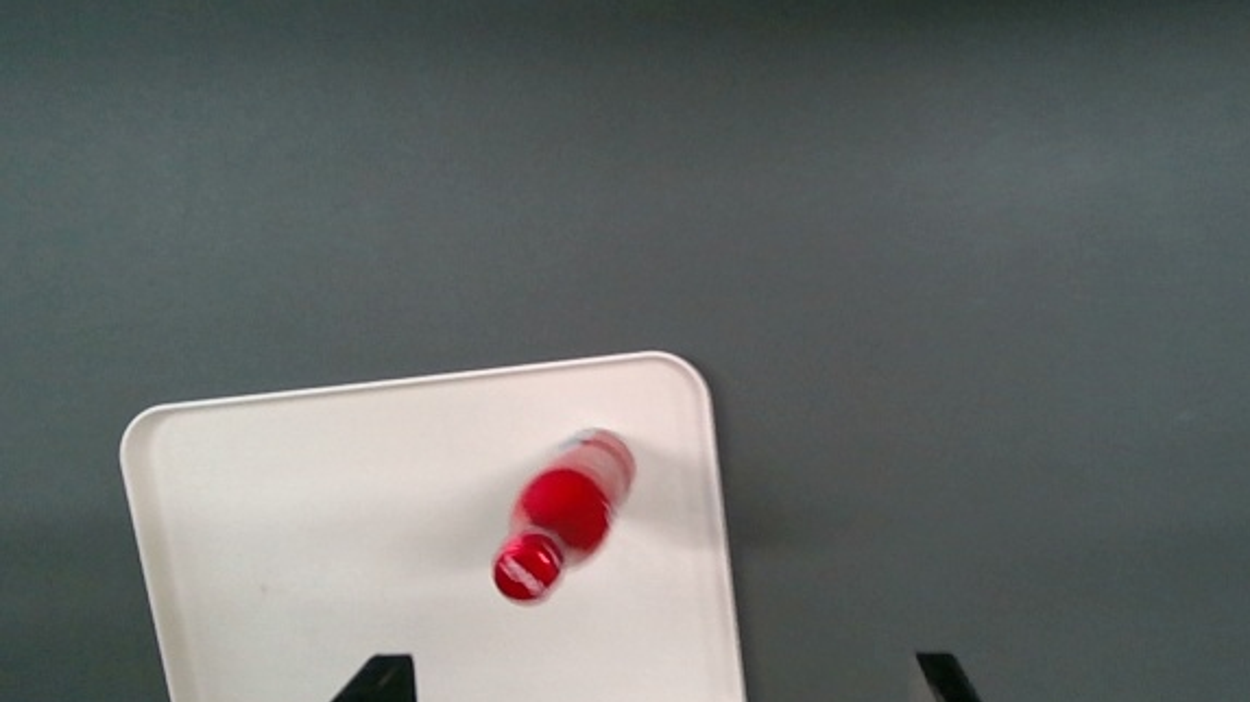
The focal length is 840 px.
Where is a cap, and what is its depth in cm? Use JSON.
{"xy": [531, 559], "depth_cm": 35.0}
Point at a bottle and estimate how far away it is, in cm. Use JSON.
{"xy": [563, 509], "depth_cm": 39.8}
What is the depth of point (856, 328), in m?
0.54
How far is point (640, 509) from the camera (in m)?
0.55
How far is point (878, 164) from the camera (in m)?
0.52
